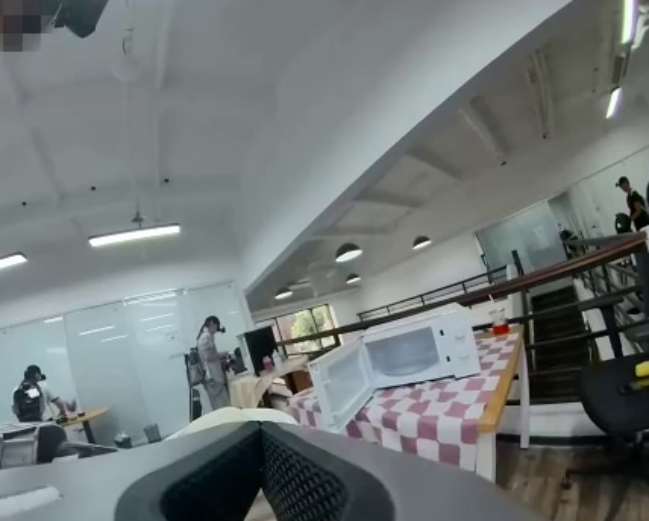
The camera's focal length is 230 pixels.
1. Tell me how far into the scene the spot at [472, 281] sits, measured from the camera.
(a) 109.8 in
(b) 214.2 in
b
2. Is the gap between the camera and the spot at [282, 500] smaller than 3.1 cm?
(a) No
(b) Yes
a
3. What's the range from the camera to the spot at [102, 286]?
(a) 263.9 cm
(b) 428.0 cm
a
